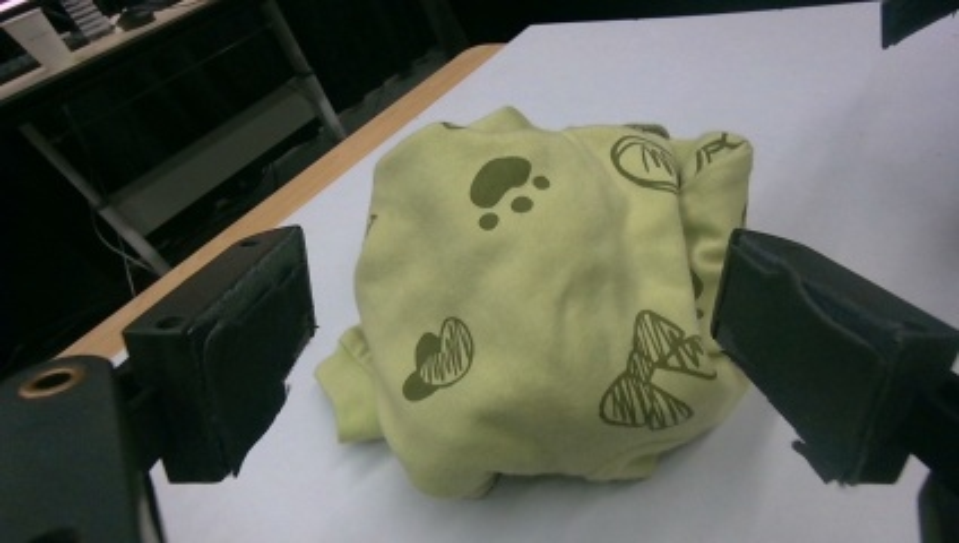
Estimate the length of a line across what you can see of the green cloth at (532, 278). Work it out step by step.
True span ≈ 12.4 cm
Endpoints: (529, 473), (536, 127)
Apparent span = √((536 - 529)² + (473 - 127)²) = 346 px
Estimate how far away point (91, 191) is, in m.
1.347
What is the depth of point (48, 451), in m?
0.052
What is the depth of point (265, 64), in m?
1.729
